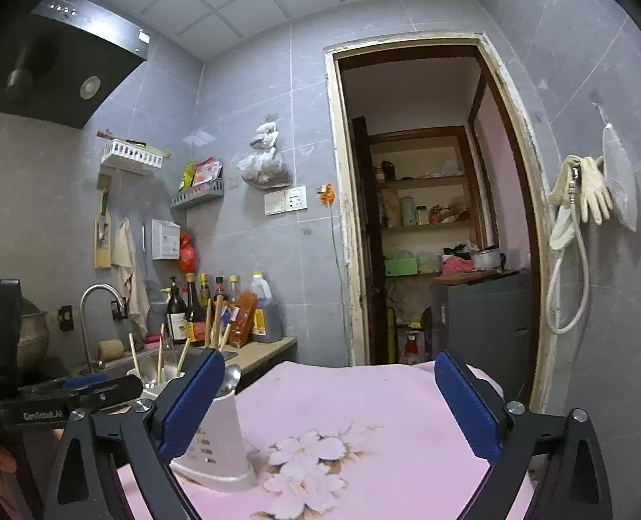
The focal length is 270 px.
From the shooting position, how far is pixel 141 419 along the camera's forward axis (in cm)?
5.7

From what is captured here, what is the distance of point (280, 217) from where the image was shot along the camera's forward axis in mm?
983

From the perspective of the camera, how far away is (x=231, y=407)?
0.236 metres

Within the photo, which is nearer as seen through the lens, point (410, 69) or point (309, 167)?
point (309, 167)

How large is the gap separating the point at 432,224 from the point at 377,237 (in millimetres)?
542

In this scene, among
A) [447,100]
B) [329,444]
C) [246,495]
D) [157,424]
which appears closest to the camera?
[157,424]

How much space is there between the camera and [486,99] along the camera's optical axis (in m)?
1.227

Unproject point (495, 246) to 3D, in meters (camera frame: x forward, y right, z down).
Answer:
(1.642, 1.281, -0.120)

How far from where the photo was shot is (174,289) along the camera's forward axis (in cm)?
92.9

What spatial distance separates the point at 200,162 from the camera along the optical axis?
1094 mm

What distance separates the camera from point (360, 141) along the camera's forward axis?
1.795m

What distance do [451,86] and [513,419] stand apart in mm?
2241

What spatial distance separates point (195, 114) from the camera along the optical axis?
118.1 centimetres

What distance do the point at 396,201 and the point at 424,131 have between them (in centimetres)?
67.7

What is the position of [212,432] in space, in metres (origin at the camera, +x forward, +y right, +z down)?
(0.215, -0.114, 0.176)

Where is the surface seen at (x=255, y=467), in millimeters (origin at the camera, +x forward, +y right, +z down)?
(255, -86, 264)

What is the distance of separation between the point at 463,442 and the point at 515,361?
109.3 cm

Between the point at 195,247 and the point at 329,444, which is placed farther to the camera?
the point at 195,247

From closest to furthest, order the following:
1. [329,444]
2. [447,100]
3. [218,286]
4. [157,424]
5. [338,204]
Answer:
[157,424] → [329,444] → [338,204] → [218,286] → [447,100]

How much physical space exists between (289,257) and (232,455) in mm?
783

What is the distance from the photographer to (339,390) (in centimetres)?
47.2

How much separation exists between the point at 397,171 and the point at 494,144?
92.3cm

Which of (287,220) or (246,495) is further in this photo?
(287,220)
